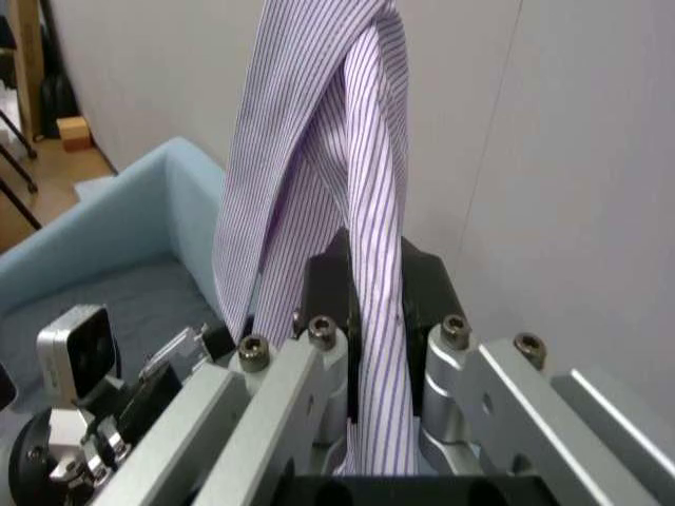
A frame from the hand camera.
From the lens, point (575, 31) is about 436 millimeters away.
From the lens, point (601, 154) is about 452 millimeters away.
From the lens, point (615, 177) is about 448 millimeters away.
